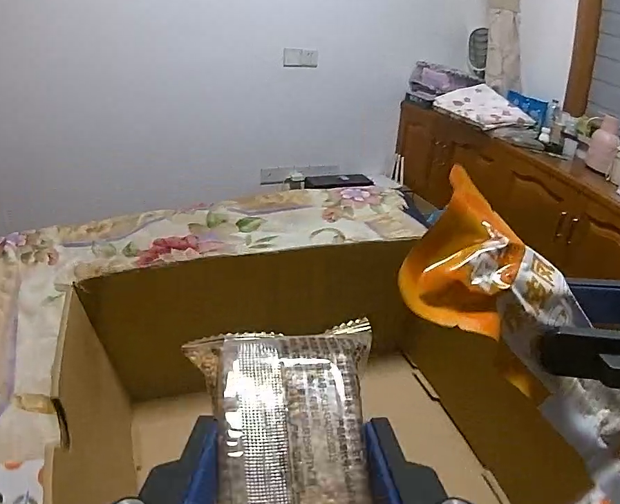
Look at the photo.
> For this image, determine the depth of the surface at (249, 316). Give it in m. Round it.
I'd say 0.32 m.
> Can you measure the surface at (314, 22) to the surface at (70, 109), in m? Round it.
1.15 m or so.
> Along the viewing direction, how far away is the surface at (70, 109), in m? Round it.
1.56 m, roughly.
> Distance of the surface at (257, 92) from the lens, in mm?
About 1873 mm.
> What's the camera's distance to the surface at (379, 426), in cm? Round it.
10 cm.
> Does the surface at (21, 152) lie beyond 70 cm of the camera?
Yes.
